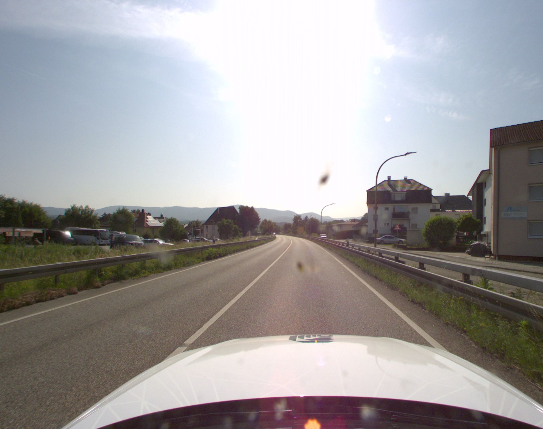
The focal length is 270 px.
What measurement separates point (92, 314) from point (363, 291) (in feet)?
19.8

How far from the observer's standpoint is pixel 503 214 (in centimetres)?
1819

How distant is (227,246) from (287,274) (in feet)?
43.2

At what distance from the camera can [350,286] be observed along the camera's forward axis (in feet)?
24.6

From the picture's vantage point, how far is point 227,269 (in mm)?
12438

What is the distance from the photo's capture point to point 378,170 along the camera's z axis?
15.6 metres

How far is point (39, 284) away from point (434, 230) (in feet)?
111

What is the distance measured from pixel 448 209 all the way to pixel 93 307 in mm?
79219

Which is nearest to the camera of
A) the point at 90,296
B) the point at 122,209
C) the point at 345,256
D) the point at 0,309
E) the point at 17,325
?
the point at 17,325

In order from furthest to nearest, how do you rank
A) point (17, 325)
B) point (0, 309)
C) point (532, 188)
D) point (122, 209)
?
point (122, 209), point (532, 188), point (0, 309), point (17, 325)

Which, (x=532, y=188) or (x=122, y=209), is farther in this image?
(x=122, y=209)

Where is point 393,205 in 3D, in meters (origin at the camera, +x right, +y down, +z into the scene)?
(24.85, -1.74, 52.02)

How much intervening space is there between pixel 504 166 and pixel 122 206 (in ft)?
228

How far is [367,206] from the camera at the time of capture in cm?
5419

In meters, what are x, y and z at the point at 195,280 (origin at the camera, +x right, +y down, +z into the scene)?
(-2.57, 2.28, 9.69)

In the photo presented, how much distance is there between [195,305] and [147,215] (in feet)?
271

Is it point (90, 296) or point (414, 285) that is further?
point (90, 296)

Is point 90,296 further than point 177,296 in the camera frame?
Yes

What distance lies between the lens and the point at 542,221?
16.7 meters

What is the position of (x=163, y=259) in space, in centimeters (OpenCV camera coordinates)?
(-500, 215, 1347)

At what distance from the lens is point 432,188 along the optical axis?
49.6 meters

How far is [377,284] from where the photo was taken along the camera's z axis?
7.66 metres

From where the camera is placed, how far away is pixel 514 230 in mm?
17675
